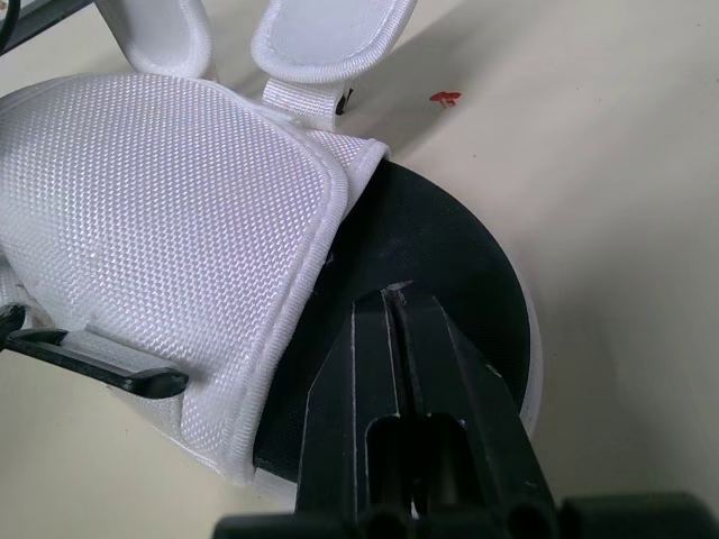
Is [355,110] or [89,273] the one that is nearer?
[89,273]

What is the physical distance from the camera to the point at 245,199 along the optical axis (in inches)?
4.13

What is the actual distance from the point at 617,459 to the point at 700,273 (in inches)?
1.96

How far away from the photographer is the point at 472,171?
0.139m

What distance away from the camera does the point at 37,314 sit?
100 mm

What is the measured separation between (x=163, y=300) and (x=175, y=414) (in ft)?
0.079

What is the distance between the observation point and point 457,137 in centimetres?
15.2

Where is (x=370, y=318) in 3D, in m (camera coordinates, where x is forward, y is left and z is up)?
(0.076, -0.001, -0.008)

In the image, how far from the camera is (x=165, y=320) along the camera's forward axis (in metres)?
0.092

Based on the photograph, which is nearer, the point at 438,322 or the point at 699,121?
the point at 438,322

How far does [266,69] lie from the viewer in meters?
0.127

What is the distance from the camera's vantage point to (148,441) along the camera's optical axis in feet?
0.371

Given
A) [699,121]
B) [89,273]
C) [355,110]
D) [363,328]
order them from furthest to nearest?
[355,110]
[699,121]
[89,273]
[363,328]

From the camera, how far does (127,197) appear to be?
4.08 inches

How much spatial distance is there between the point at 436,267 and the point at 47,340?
0.297 feet

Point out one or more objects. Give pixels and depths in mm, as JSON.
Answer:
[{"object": "black sole", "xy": [472, 258], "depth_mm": 119}]

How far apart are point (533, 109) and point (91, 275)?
0.143m

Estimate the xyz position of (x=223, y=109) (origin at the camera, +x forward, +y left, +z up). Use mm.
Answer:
(120, 38, 45)
